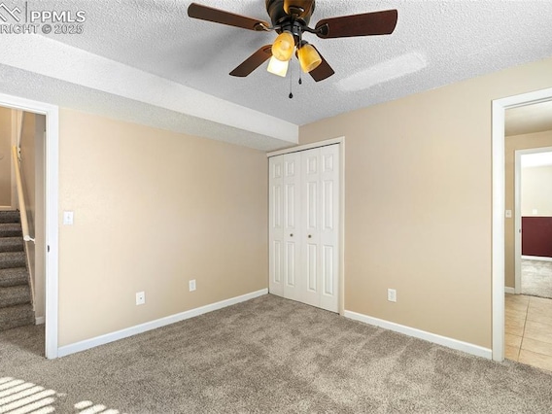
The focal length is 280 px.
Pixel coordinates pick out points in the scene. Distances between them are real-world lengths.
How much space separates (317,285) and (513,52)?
2846 mm

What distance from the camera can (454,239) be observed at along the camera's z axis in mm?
2474

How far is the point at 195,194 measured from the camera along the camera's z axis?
130 inches

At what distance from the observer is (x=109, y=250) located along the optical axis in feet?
8.67

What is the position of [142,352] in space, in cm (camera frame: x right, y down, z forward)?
(-115, 125, 239)

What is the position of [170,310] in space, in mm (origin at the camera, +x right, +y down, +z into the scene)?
(-1155, 1133, 3041)

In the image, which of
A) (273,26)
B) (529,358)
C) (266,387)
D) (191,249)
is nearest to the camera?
(273,26)

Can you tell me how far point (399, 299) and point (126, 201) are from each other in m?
2.90

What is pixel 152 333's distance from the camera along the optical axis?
2.75 metres

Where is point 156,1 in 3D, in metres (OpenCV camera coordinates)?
(-0.64, -1.11, 1.50)

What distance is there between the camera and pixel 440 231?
255 centimetres

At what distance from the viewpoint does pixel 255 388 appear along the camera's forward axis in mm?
1897

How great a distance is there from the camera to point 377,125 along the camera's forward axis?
2957 mm

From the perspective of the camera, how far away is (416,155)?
2.69 meters

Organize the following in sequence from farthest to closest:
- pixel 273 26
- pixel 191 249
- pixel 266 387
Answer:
pixel 191 249 → pixel 266 387 → pixel 273 26

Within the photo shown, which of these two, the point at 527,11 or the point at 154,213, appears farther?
the point at 154,213

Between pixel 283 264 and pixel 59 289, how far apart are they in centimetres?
250

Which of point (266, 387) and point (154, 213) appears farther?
point (154, 213)

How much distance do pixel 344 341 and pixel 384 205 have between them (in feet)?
4.59

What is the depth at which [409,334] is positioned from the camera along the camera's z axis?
2.70 m

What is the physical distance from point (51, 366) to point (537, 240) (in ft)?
30.1

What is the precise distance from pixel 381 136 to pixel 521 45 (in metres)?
1.22

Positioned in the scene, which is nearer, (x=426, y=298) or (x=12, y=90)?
(x=12, y=90)
